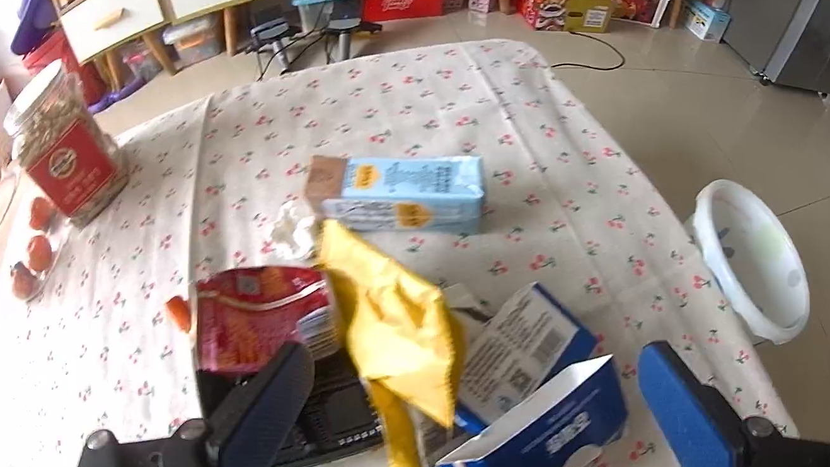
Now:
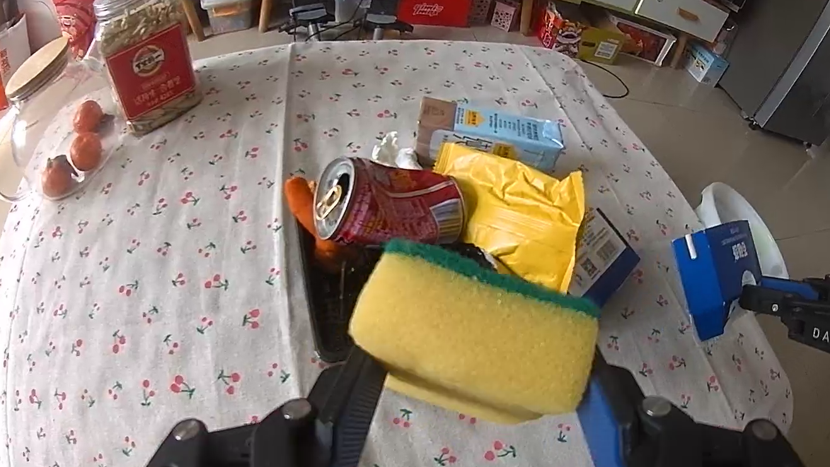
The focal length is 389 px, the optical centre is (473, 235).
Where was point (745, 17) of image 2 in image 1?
out of view
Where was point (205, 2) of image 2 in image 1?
[169, 38]
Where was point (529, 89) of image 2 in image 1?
[469, 101]
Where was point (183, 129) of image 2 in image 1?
[112, 218]
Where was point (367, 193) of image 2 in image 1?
[212, 329]
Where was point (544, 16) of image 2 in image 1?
out of view
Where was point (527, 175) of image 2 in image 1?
[401, 280]
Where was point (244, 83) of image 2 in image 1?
[163, 155]
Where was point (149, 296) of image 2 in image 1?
[99, 402]
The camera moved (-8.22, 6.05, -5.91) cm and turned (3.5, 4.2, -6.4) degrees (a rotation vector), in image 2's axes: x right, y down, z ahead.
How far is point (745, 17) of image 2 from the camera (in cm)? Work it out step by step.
Match in image 1: out of view, so can't triangulate
Estimated depth ≈ 121.1 cm
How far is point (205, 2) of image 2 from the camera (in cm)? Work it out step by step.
Match in image 1: (169, 38)
Lens distortion: too large to triangulate
Estimated depth ≈ 78.5 cm
